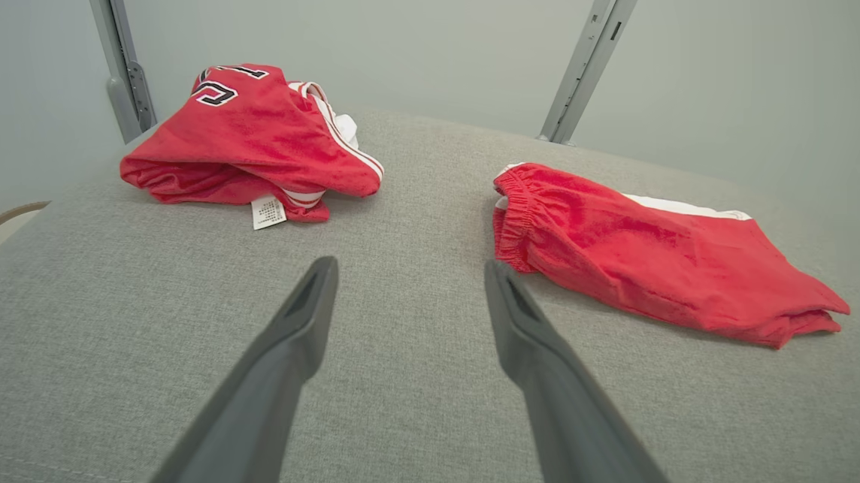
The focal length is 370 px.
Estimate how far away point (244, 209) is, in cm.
29.8
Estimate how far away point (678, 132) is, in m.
0.860
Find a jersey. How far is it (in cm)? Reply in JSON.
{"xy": [250, 139], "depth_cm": 26.9}
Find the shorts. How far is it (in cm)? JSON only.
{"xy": [640, 248], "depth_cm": 27.4}
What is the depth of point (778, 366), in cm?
26.8
